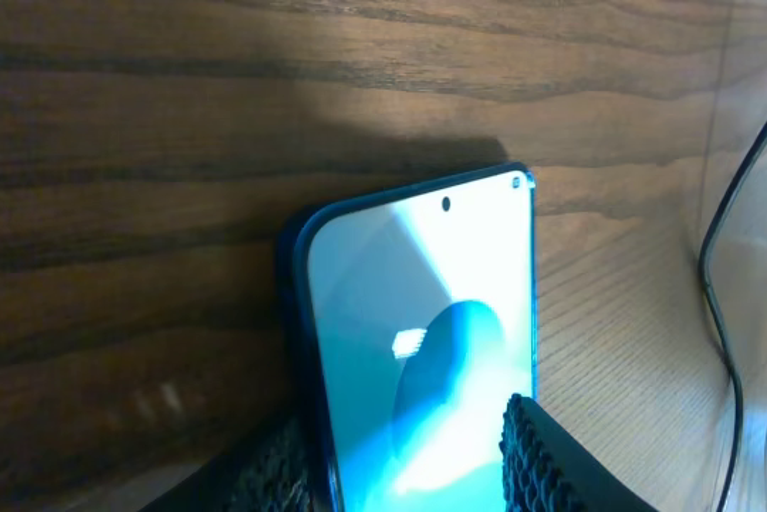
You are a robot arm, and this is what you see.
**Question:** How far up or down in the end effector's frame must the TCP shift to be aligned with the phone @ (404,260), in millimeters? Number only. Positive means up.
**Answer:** 32

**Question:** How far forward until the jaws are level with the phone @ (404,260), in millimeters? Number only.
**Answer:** 10

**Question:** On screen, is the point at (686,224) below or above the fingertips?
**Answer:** above

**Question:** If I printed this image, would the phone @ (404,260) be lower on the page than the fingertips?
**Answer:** no

